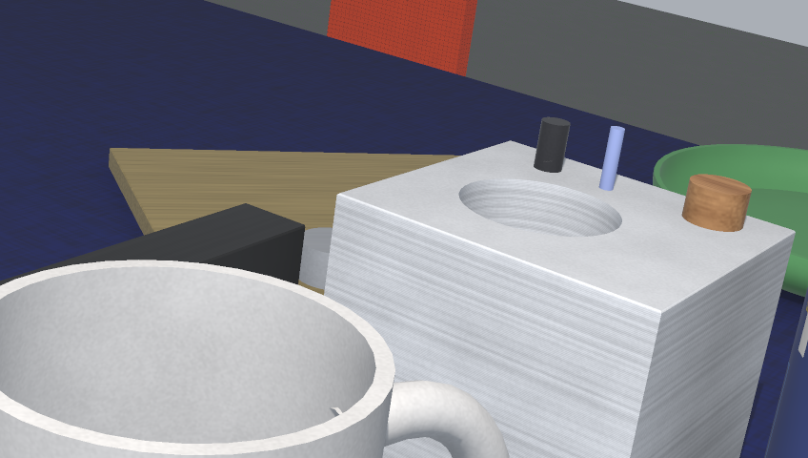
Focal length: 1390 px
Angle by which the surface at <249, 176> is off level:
0 deg
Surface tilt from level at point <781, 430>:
90 deg
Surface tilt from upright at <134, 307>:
0 deg
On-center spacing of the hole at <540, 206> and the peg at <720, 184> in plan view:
0.05m
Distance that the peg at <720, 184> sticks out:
0.01m
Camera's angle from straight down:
70 deg
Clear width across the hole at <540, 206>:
0.04m
